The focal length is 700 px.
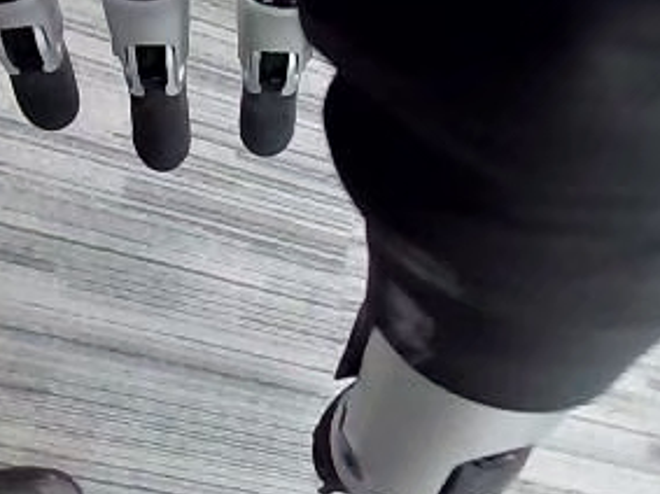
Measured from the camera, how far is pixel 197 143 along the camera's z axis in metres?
0.592

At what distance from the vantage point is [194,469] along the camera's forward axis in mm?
534

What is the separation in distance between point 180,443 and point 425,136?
51.0 cm

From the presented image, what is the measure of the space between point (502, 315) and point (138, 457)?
0.494 m

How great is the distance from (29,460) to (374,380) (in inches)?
18.29

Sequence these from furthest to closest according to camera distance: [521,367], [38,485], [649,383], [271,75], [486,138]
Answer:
1. [649,383]
2. [38,485]
3. [271,75]
4. [521,367]
5. [486,138]

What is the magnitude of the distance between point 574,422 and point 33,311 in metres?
0.508

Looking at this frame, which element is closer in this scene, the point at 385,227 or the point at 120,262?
the point at 385,227

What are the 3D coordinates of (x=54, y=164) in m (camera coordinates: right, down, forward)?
(-0.218, -0.065, 0.537)

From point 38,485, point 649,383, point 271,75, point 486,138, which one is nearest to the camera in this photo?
point 486,138

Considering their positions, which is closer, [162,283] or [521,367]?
[521,367]

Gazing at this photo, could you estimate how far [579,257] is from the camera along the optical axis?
0.071 m

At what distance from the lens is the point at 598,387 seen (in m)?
0.100

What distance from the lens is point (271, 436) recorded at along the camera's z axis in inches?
22.29

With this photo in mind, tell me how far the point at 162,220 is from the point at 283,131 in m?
0.400

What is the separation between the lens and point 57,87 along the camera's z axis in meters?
0.172

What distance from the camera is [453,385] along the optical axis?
9.3 cm

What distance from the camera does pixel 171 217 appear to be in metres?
0.569

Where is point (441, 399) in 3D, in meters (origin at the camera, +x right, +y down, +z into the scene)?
(0.014, 0.020, 0.096)

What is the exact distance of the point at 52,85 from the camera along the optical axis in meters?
0.170

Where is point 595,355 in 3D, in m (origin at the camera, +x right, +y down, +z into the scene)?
(0.031, 0.013, 0.089)

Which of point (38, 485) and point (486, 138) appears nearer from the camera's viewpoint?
point (486, 138)
